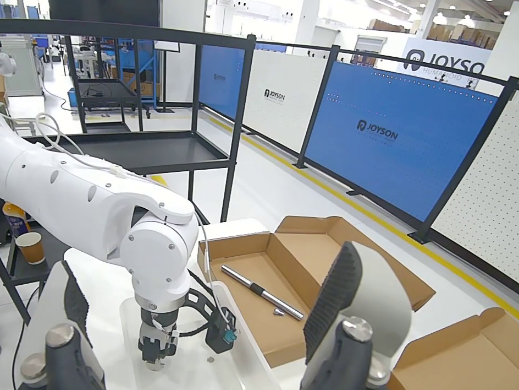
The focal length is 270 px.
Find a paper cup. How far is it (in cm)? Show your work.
Position in the image: (30, 243)
Edges: (27, 232), (32, 263)
Apparent span = √((32 - 27)² + (263 - 232)²) = 31 px
True span ≈ 9.5 cm
Distance from the camera = focal length · true span / apparent span = 270 · 9.5 / 31 = 82.7 cm
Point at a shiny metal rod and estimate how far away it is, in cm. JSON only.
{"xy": [228, 271], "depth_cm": 63.2}
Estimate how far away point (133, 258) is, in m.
0.29
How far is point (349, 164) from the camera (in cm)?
216.0
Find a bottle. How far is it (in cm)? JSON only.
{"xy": [15, 216], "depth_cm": 79.5}
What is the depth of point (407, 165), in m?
1.78
